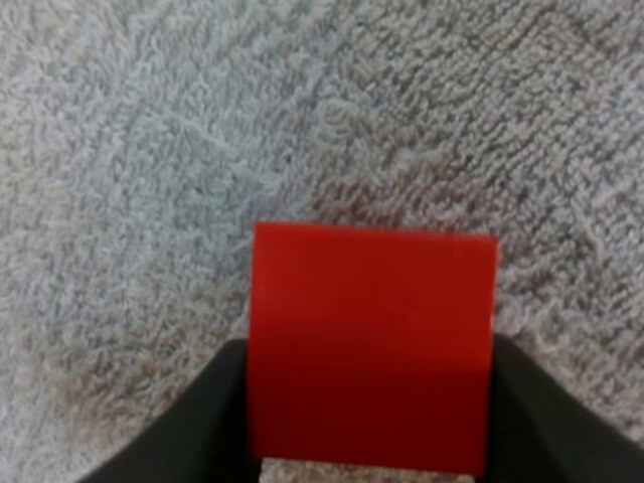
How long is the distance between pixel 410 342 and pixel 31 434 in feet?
0.321

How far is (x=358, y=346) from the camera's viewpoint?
0.104m

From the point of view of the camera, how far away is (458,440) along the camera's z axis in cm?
10.4

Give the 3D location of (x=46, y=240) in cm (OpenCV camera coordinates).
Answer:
(-6.5, -0.2, 14.1)

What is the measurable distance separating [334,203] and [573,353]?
6.0 centimetres

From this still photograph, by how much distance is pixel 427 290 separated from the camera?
10.3 centimetres

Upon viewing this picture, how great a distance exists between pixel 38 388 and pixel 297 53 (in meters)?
0.097

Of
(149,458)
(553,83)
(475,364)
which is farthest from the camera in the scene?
(553,83)

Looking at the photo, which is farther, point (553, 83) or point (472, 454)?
point (553, 83)

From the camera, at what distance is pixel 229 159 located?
5.33 inches

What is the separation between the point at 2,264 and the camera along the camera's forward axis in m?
0.143

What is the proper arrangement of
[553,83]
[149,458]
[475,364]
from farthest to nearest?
[553,83] > [475,364] > [149,458]

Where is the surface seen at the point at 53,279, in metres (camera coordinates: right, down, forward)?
(-0.063, 0.007, 0.142)

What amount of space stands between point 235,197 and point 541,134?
6.6 centimetres

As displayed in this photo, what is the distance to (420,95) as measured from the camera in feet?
0.427

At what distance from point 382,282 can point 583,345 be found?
5.4 centimetres

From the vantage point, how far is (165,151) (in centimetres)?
13.7

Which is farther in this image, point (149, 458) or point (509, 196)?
point (509, 196)

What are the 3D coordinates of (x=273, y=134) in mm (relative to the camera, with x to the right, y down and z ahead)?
(-12, -26, 134)

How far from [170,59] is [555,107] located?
0.272 feet

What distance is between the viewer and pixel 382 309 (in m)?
0.103

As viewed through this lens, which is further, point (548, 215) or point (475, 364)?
point (548, 215)

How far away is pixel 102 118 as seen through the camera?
138 mm
